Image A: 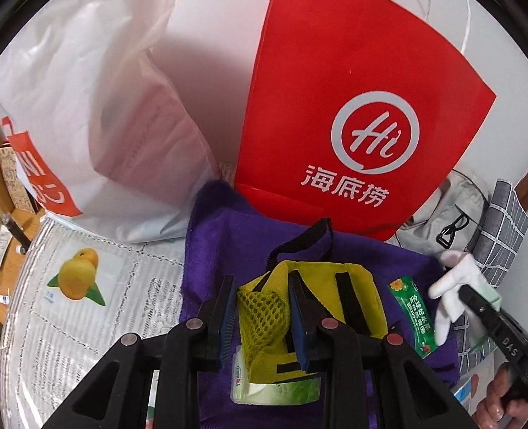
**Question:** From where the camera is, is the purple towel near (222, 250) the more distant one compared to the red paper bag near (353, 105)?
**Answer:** Yes

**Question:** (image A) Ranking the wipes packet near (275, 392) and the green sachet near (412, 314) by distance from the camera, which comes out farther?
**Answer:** The green sachet

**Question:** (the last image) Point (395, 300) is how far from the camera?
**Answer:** 0.233 meters

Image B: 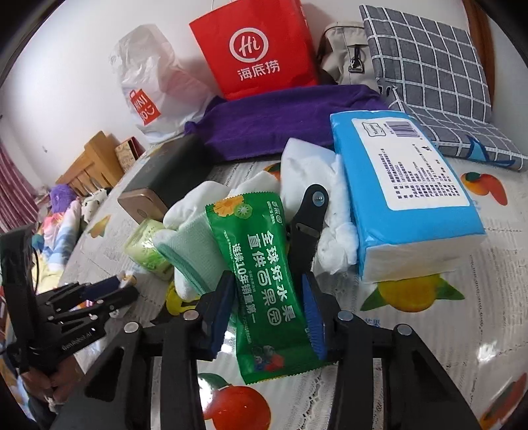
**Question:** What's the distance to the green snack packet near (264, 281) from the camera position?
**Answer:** 0.111 meters

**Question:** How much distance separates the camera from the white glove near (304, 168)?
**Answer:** 0.152 meters

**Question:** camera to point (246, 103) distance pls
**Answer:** 0.381 meters

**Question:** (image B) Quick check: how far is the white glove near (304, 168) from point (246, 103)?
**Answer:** 0.324 meters

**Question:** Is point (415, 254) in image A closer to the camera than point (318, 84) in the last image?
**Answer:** Yes

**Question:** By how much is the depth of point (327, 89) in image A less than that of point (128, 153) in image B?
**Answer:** 0.576 meters

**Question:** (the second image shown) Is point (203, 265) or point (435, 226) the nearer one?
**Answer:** Point (435, 226)

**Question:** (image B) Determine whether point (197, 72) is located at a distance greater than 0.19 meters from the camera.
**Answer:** Yes

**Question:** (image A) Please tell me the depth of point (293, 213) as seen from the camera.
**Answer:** 0.248 meters

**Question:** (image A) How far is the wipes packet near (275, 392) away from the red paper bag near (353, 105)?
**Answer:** 0.235 meters

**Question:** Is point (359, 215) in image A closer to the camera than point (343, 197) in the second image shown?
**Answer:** No

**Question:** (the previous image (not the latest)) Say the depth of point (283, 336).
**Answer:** 0.098 meters

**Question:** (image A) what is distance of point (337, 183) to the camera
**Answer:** 0.209 meters

